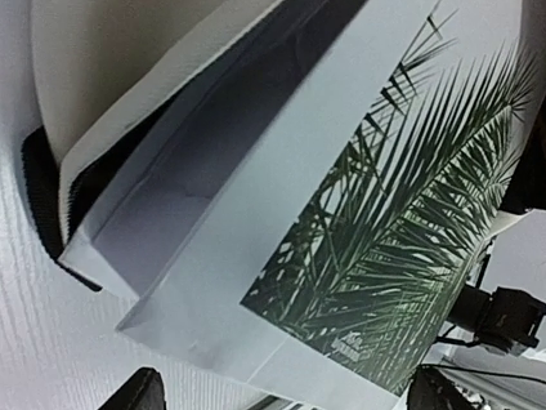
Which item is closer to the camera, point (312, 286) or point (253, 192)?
point (253, 192)

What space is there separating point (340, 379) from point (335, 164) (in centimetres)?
8.6

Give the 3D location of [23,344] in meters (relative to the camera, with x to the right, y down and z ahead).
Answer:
(-0.107, 0.062, 0.163)

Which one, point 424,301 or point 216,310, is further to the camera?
point 424,301

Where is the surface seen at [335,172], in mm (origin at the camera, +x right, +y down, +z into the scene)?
(16, -8, 109)

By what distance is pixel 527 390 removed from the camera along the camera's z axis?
714mm

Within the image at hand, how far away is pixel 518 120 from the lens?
191 millimetres

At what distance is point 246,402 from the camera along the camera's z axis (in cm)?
31.7

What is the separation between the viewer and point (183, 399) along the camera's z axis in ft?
0.85

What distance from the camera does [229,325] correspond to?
103 mm

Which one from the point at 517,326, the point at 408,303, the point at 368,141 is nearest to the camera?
the point at 368,141

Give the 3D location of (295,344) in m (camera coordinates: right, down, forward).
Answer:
(0.006, 0.041, 0.124)

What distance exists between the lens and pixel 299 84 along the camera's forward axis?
3.65 inches

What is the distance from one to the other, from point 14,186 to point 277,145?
10.6 centimetres

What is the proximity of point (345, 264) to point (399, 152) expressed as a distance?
0.04m

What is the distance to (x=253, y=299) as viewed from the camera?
4.13 inches

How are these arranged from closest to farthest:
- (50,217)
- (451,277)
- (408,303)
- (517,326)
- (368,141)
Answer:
(368,141), (50,217), (408,303), (451,277), (517,326)

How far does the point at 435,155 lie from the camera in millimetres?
143

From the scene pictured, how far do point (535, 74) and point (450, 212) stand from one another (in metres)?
0.09

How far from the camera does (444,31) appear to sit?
12.3 centimetres

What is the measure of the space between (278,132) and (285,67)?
16mm

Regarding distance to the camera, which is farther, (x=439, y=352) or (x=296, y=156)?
(x=439, y=352)

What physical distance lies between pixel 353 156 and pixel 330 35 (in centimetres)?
3.2
